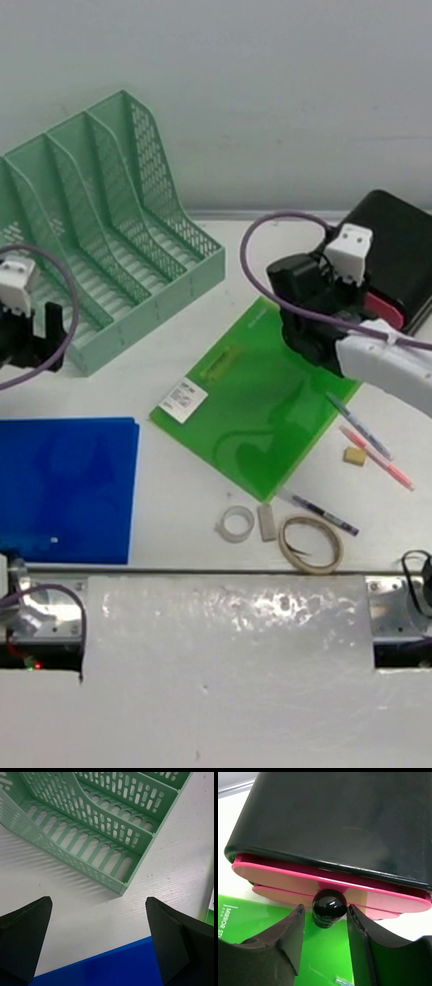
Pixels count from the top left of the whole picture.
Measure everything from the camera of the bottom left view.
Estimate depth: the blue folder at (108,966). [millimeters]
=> Its depth is about 272 mm.
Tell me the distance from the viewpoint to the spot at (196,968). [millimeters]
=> It's 68 mm away.
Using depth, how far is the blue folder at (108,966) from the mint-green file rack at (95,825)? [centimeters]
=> I get 23.2 cm.
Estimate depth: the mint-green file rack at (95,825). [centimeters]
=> Estimated at 30.1 cm.
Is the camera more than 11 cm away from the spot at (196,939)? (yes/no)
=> No.
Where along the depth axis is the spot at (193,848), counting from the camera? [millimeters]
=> It's about 319 mm away.
